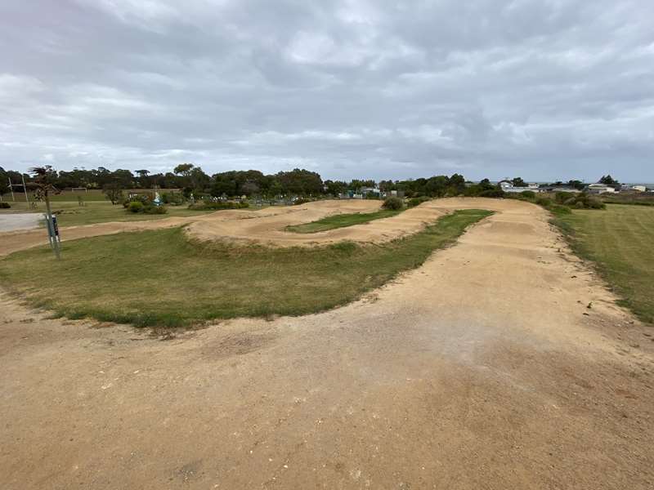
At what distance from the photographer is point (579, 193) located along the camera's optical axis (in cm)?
4547

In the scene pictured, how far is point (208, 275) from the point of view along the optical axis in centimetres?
1138

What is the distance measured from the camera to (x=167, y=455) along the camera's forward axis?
3.29 m

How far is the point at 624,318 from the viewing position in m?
7.08

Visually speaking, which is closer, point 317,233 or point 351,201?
point 317,233

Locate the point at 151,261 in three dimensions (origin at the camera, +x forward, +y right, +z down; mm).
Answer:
(13719, -7331, 701)

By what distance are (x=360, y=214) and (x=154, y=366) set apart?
98.8ft

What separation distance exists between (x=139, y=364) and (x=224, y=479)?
9.46 ft

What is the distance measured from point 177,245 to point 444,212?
26.8 metres

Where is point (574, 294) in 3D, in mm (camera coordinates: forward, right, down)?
(8898, 6706, 1341)

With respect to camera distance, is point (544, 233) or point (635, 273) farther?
point (544, 233)

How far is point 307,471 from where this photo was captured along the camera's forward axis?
3.10 meters

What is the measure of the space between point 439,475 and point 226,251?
12394 mm

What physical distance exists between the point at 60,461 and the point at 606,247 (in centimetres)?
2021

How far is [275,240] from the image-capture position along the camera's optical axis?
15.0m

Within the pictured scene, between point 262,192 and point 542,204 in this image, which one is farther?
point 262,192

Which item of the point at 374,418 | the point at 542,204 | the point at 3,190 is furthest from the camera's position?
the point at 3,190

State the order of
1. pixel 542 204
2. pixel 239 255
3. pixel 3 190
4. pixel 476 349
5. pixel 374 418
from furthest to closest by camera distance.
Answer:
1. pixel 3 190
2. pixel 542 204
3. pixel 239 255
4. pixel 476 349
5. pixel 374 418

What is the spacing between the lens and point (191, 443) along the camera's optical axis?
3.45m

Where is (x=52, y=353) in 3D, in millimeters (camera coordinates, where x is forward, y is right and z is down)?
(5551, -4640, 1832)

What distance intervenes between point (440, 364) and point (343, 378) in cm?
154

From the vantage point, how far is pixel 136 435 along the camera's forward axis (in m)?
3.55

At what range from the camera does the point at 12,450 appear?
11.1 ft
